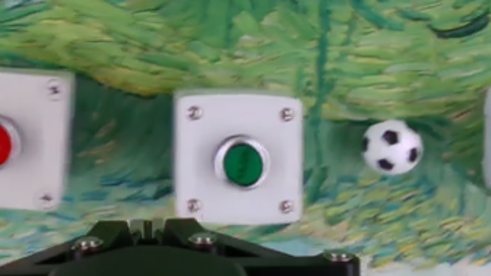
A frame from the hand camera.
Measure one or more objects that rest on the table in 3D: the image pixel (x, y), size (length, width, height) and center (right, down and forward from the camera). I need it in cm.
small soccer ball: [389, 148], [3.4, 3.0, 3.2], [8.8, 0.3, 43.9] cm

